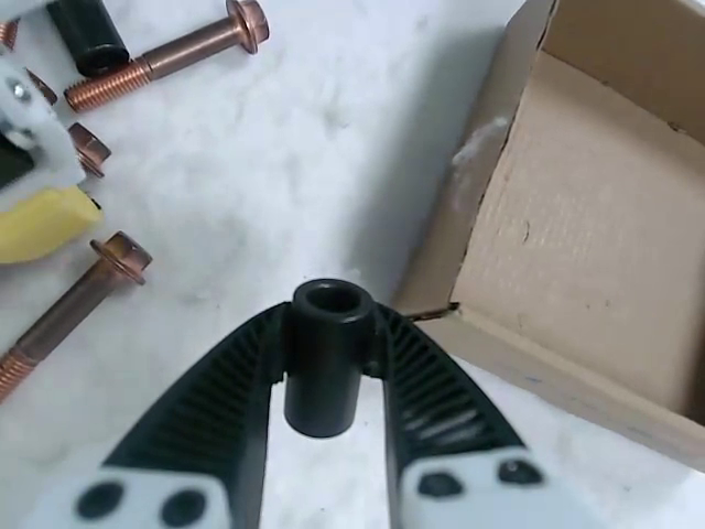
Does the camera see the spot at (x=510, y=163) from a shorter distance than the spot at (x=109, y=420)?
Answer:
Nope
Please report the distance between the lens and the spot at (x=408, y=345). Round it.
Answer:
The spot at (x=408, y=345) appears at a camera distance of 0.11 m.
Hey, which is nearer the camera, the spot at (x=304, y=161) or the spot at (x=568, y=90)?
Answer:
Depth-wise, of the spot at (x=304, y=161) and the spot at (x=568, y=90), the nearer is the spot at (x=304, y=161).
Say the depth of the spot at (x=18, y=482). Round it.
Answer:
The z-distance from the camera to the spot at (x=18, y=482) is 0.15 m.
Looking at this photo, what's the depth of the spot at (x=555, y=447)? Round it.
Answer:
In this image, the depth of the spot at (x=555, y=447) is roughly 0.18 m.
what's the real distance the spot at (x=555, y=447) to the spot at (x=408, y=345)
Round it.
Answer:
The distance separating the spot at (x=555, y=447) and the spot at (x=408, y=345) is roughly 0.10 m.
